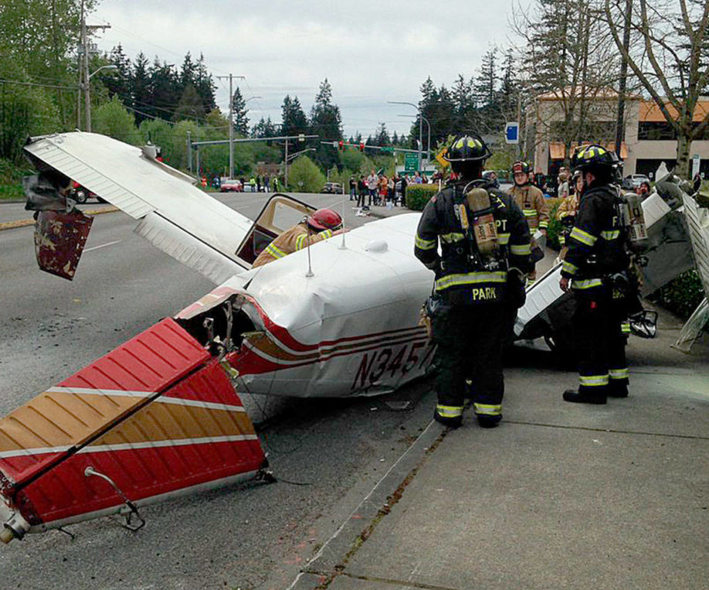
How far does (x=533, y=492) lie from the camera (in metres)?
4.53

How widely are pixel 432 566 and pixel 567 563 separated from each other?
1.94 feet

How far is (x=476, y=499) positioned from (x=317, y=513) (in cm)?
84

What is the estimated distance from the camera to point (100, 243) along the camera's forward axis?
62.1ft

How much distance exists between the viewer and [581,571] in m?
3.64

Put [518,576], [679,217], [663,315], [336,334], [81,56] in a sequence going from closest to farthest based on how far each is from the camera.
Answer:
[518,576], [336,334], [679,217], [663,315], [81,56]

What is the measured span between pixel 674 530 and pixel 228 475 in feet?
7.28

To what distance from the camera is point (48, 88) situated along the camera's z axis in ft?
193

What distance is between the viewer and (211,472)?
4341 millimetres

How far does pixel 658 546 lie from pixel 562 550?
0.45 m

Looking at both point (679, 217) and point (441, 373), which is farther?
point (679, 217)

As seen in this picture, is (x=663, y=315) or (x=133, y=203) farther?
(x=663, y=315)

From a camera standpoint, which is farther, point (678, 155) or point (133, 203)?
point (678, 155)

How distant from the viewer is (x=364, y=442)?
570 cm

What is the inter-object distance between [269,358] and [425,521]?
159cm

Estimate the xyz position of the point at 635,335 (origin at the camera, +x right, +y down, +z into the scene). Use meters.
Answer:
(2.84, 0.41, 8.67)

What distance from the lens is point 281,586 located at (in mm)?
3667

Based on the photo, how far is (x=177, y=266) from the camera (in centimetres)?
1531

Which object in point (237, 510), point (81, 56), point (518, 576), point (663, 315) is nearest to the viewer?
point (518, 576)

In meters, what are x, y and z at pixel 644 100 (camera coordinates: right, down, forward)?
(5.85, -3.92, 17.35)

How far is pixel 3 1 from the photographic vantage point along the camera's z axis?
48.3m

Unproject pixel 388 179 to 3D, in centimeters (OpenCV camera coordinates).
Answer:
(183, -616, 4552)

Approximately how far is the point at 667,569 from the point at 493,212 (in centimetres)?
280
